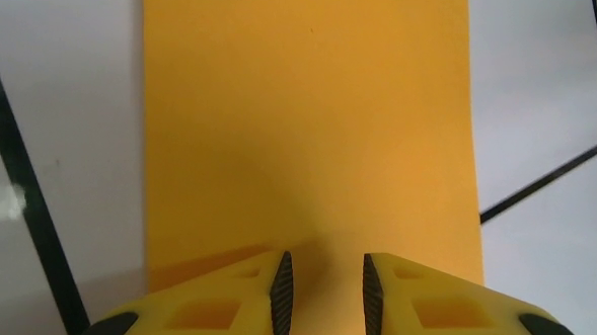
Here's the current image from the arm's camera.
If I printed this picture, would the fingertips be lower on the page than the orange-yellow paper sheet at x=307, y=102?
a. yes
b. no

a.

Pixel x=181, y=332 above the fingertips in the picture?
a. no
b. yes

a.

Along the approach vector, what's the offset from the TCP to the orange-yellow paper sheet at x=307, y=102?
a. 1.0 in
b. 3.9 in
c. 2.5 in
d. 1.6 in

a.

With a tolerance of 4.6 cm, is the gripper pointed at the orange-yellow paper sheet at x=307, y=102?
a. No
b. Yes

b.

